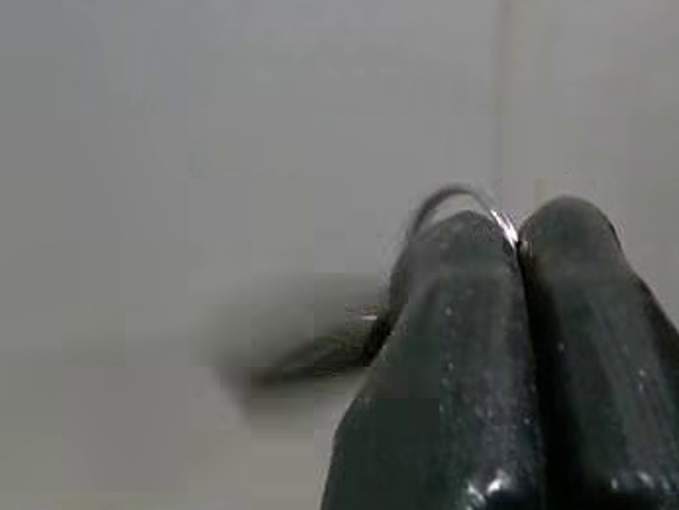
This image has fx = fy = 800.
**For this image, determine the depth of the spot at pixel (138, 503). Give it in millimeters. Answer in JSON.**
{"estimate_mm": 895}

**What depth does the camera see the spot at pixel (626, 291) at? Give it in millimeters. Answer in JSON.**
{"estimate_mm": 71}

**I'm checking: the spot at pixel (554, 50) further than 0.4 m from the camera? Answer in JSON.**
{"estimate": true}

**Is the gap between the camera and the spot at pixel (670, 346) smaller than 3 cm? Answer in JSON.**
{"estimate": false}

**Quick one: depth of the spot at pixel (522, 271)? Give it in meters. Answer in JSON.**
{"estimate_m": 0.082}

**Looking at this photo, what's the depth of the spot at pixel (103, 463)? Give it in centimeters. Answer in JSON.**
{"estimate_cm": 88.0}

